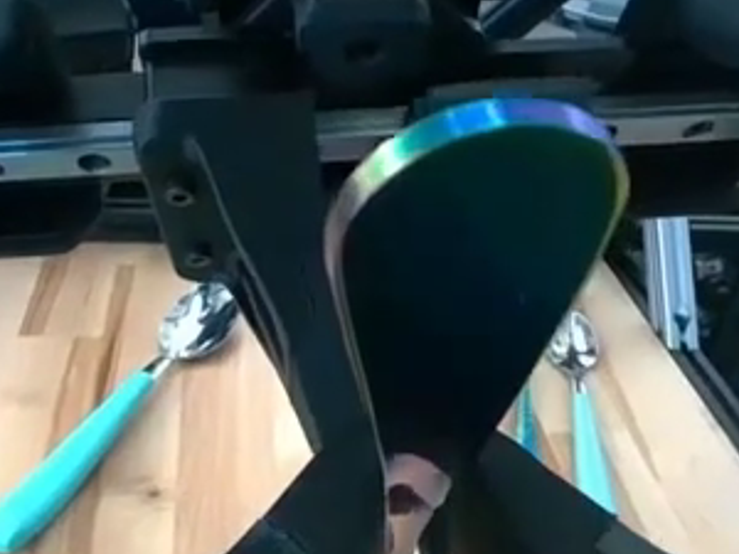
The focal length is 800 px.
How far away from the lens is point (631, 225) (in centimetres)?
52.8

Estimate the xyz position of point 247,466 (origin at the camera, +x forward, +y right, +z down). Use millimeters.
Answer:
(352, -55, 85)

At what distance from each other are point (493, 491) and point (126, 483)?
11.33 inches

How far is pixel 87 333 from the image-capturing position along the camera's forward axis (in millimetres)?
416

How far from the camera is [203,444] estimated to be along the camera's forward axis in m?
0.359

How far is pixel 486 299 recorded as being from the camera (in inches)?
3.27

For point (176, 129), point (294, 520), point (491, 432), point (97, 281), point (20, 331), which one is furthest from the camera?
point (97, 281)

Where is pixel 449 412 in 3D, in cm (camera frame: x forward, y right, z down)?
(9.2, 0.9, 1.6)

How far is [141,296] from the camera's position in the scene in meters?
0.449

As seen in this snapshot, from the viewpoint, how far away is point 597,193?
3.03 inches

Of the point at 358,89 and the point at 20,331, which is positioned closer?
the point at 358,89

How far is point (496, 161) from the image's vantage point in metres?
0.074

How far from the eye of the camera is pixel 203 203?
0.138 m

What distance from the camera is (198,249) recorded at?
151mm

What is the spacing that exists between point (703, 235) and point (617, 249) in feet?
0.215

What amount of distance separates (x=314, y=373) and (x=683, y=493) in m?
0.299

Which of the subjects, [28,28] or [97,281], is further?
[97,281]

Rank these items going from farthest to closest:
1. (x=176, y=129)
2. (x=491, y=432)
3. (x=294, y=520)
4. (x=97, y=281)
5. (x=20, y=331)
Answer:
(x=97, y=281)
(x=20, y=331)
(x=176, y=129)
(x=491, y=432)
(x=294, y=520)

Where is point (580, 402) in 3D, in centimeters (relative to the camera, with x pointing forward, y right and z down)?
(40.9, 10.7, 6.4)

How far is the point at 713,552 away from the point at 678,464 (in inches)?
2.04

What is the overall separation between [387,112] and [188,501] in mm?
236

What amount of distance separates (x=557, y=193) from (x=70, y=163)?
0.103 meters

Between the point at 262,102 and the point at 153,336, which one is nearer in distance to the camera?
the point at 262,102
